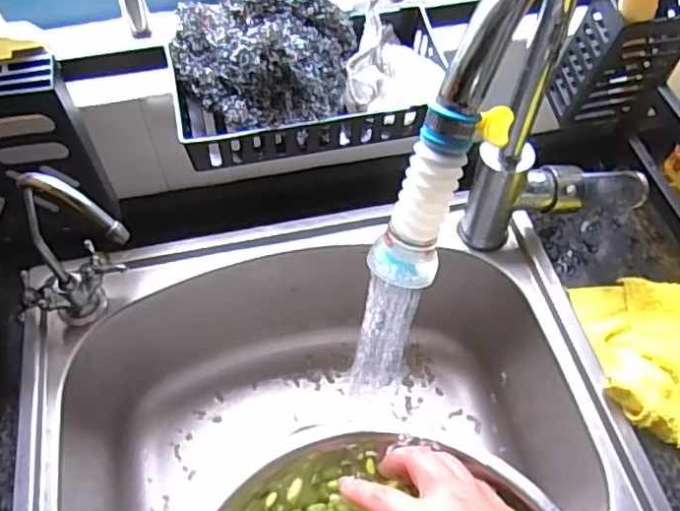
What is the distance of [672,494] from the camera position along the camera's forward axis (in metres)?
0.477

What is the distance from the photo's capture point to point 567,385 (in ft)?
1.739

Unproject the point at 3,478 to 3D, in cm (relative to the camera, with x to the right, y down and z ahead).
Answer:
(-27.0, 17.8, 47.2)

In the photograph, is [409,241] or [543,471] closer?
[409,241]

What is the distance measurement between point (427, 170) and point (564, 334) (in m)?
0.293

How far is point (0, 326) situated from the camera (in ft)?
1.808

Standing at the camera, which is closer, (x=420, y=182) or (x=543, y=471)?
(x=420, y=182)

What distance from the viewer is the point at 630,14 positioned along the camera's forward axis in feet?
1.401

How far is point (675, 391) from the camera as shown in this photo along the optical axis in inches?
20.13

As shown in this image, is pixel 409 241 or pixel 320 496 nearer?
pixel 409 241

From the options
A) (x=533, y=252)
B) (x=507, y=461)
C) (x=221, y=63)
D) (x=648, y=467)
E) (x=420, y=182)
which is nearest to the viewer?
(x=420, y=182)

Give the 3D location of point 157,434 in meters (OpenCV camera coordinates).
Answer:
(-0.203, 0.200, 0.665)

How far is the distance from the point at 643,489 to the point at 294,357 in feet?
1.253

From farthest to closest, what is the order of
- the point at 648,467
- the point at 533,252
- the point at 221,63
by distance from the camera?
the point at 533,252 > the point at 648,467 > the point at 221,63

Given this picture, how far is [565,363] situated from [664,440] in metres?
0.093

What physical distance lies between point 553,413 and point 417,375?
196 mm

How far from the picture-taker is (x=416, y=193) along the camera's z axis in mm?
333

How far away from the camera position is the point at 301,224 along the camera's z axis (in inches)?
23.55

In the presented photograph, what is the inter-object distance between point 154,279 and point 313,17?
0.300m

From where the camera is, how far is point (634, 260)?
1.964 ft

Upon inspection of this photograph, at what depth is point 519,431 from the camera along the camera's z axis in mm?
643

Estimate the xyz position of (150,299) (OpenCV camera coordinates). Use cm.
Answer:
(-18.3, 4.3, 58.0)

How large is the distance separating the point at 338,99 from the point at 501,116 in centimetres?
11.4
